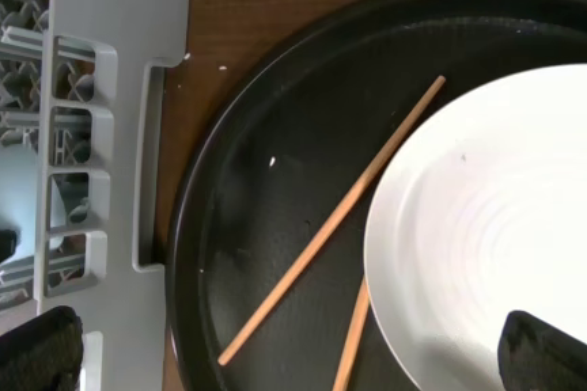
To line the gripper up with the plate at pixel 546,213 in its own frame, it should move 12.8 cm right and 3.9 cm down.
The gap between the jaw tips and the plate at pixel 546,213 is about 17.8 cm.
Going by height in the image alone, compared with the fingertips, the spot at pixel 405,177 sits higher.
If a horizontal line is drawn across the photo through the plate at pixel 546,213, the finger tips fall below it.
